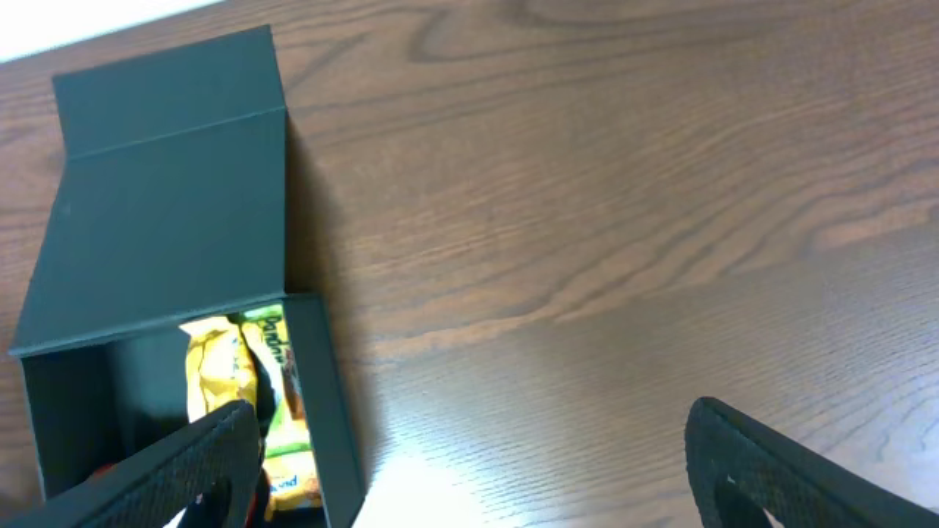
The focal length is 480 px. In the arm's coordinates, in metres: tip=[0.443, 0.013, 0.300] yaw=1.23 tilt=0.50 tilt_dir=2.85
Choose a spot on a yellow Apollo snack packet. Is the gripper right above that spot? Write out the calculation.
Yellow Apollo snack packet: at (220, 367)
Going straight down, the gripper lands at: (477, 329)
Gap right in the image ≈ -0.200 m
Gap up in the image ≈ -0.028 m
Image right, in the arm's axes = (cos(yaw), sin(yaw)) = (cos(1.23), sin(1.23)) = (0.334, 0.942)
Image up, in the arm's axes = (-sin(yaw), cos(yaw)) = (-0.942, 0.334)
Move = gap right × image right + gap up × image up = -0.200 × (0.334, 0.942) + (-0.028) × (-0.942, 0.334) = (-0.040, -0.198) m
New position = tip + move = (0.443, 0.013) + (-0.040, -0.198) = (0.403, -0.185) m
Distance to move = √((-0.040)² + (-0.198)²) = 0.202 m
Lined up (within 0.02 m)? 0.202 ≥ 0.02, so no
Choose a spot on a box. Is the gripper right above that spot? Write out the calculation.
Box: at (162, 255)
Going straight down, the gripper lands at: (477, 329)
Gap right in the image ≈ -0.236 m
Gap up in the image ≈ 0.058 m
Image right, in the arm's axes = (cos(yaw), sin(yaw)) = (cos(1.23), sin(1.23)) = (0.334, 0.942)
Image up, in the arm's axes = (-sin(yaw), cos(yaw)) = (-0.942, 0.334)
Move = gap right × image right + gap up × image up = -0.236 × (0.334, 0.942) + 0.058 × (-0.942, 0.334) = (-0.133, -0.203) m
New position = tip + move = (0.443, 0.013) + (-0.133, -0.203) = (0.310, -0.190) m
Distance to move = √((-0.133)² + (-0.203)²) = 0.243 m
Lined up (within 0.02 m)? 0.243 ≥ 0.02, so no
